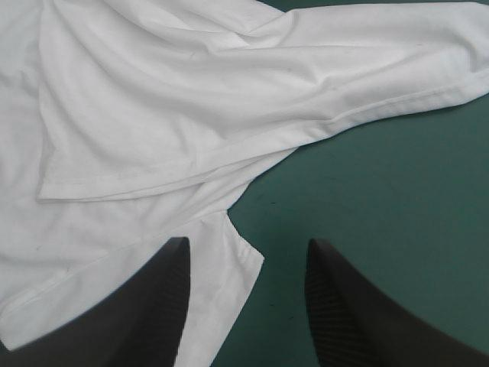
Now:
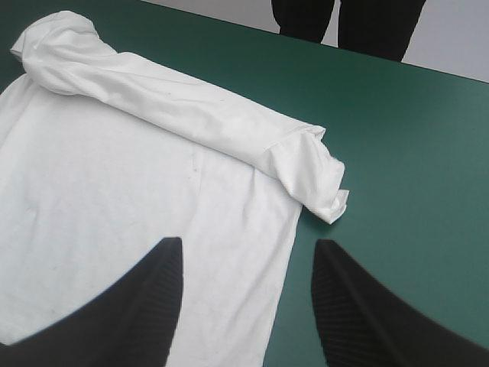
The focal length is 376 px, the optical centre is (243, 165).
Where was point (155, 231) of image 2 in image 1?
[199, 87]
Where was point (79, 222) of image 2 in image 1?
[106, 74]
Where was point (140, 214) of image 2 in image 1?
[179, 65]
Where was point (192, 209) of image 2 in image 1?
[245, 59]
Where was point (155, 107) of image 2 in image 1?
out of view
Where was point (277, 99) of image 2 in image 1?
out of view
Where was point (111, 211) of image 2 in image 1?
[144, 60]
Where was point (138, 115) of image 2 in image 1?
out of view
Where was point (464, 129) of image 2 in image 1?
out of view
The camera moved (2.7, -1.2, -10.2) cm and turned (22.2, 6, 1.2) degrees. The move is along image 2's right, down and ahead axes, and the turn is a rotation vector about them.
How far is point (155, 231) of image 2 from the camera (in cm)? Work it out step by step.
Match in image 1: (199, 87)
Lens distortion: small
Corrected for the turn = (199, 87) rotated by (-22.2, -6, -1.2) degrees = (158, 236)
Shift in y = 236 - 231 = 5 px, too small to triangulate
Depth ≈ 46.4 cm
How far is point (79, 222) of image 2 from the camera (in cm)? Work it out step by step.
Match in image 1: (106, 74)
Lens distortion: small
Corrected for the turn = (106, 74) rotated by (-22.2, -6, -1.2) degrees = (61, 225)
Shift in x = 61 - 79 = -18 px
Pixels from centre = 61 - 243 = -182 px
Depth = (focal length × move right - pixels from centre × move ahead) / shift = (376 × 2.7 - (-182) × (-10.2)) / (-18) = (1015.2 - 1856.4) / (-18) = -841.2 / (-18) = 46.7 cm
